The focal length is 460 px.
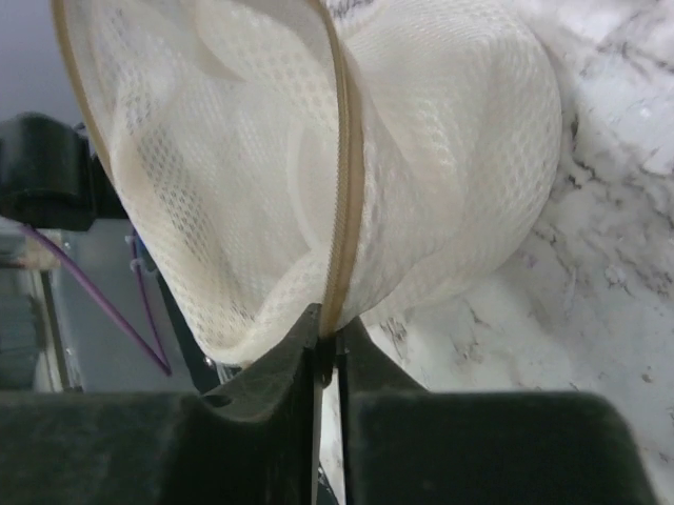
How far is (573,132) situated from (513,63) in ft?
0.119

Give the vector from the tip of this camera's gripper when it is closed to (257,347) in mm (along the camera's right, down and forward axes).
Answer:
(-26, 14, 12)

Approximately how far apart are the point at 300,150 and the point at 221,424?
14.5 cm

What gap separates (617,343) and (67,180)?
0.394 metres

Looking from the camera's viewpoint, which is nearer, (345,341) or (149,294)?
(345,341)

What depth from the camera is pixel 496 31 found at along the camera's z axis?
0.569 feet

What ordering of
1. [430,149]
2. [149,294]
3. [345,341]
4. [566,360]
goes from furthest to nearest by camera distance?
[149,294] > [566,360] > [430,149] > [345,341]

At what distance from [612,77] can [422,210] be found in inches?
3.71

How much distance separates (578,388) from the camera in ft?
0.569

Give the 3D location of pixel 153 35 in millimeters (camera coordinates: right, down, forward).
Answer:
(-67, -79, 167)

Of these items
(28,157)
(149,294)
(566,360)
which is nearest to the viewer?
(566,360)

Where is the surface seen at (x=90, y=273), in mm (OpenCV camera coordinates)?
(-374, 31, 699)

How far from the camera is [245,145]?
184 millimetres

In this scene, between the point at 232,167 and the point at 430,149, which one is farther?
the point at 232,167

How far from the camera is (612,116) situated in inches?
6.42

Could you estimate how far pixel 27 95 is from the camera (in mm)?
622

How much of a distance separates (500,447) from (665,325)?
158mm

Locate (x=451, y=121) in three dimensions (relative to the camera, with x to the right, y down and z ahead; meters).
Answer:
(0.039, -0.044, 0.153)

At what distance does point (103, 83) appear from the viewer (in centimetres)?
17.5

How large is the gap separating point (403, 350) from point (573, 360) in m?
0.087

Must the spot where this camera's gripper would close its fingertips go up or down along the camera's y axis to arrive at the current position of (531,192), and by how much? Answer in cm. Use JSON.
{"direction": "up", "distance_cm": 4.2}

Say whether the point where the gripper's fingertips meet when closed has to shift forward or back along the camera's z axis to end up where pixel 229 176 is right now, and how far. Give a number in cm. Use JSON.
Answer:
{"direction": "forward", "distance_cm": 3.7}

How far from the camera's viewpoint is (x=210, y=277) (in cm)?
18.2

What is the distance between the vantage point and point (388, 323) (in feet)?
0.815

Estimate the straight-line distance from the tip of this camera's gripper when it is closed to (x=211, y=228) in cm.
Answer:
6.7

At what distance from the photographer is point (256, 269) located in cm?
18.5
